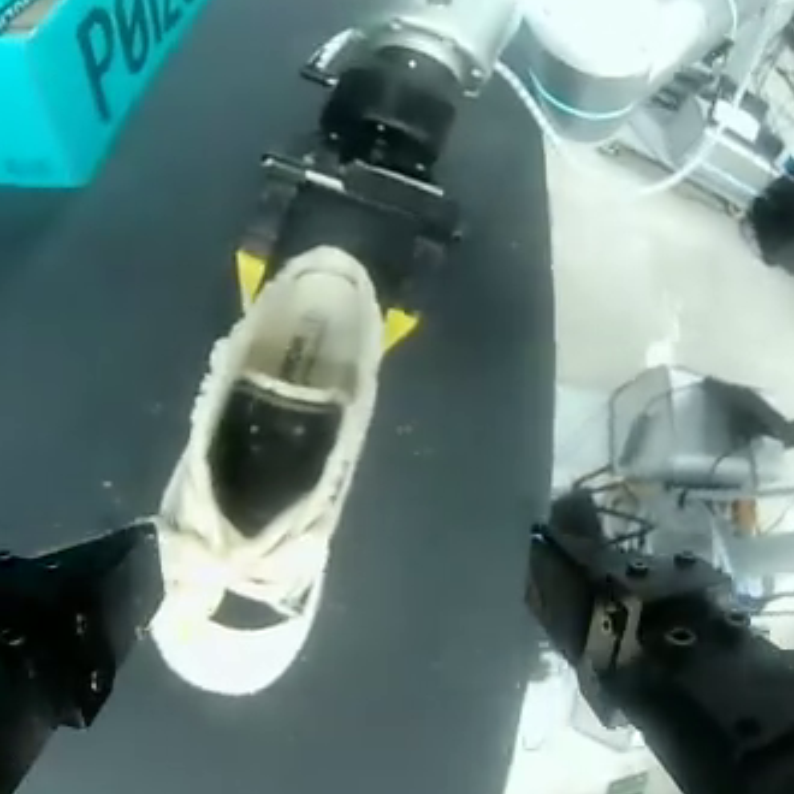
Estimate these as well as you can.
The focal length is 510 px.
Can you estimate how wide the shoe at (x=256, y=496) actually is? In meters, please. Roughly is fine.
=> 0.07 m
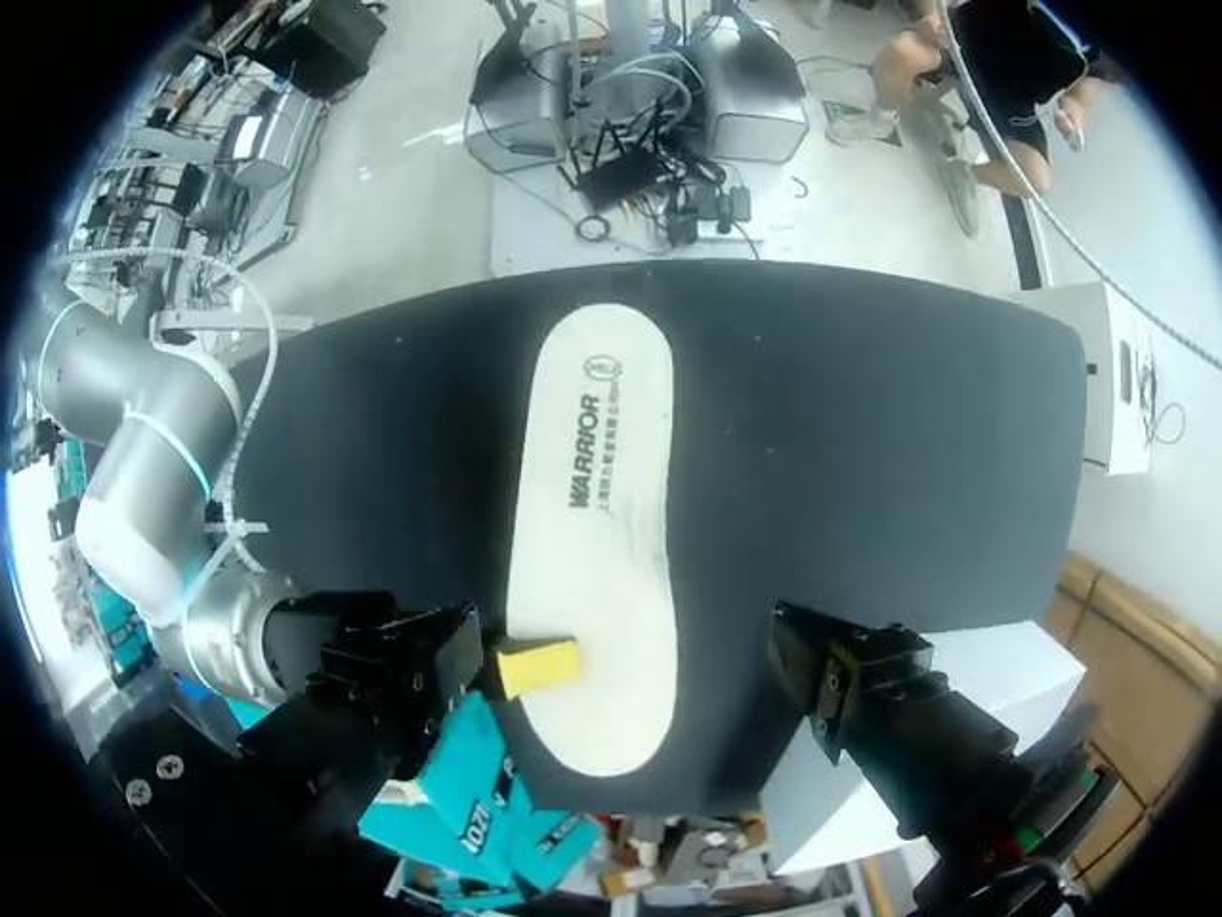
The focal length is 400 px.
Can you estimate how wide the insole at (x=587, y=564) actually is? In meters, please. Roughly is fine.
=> 0.07 m
